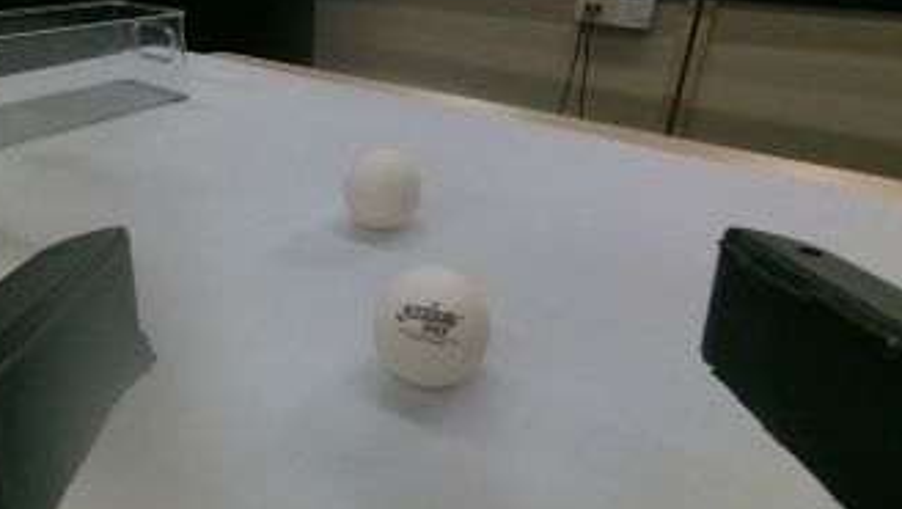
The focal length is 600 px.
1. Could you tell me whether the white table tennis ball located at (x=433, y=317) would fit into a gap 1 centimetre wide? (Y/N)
N
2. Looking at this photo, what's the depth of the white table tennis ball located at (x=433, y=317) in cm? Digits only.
18.5
